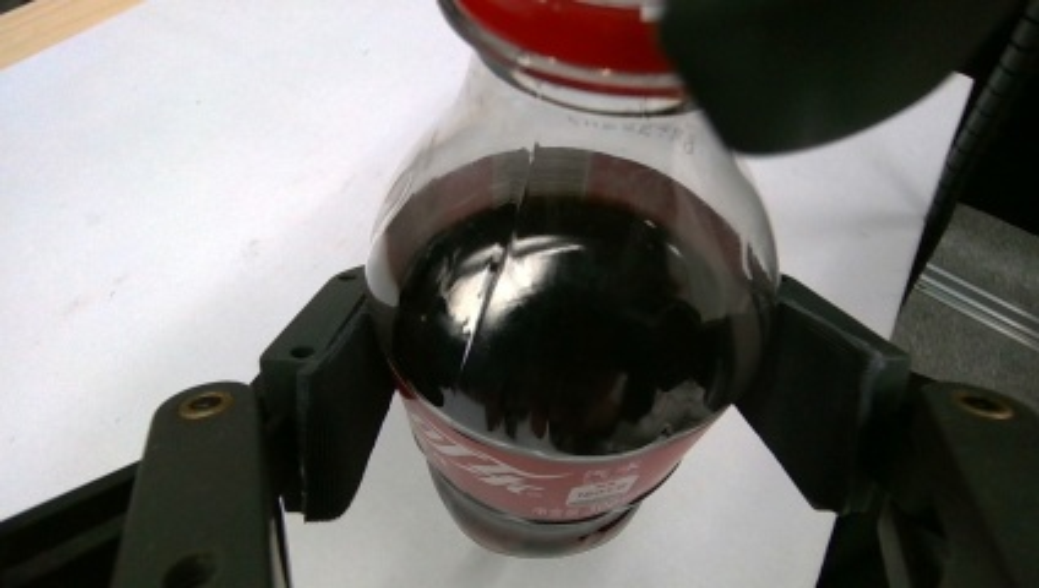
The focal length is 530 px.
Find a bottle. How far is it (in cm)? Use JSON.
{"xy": [572, 273], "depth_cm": 7.0}
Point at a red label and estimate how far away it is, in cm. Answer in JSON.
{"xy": [542, 488], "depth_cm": 8.7}
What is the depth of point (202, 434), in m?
0.06
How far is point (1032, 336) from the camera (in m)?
0.86
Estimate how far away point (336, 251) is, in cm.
25.8
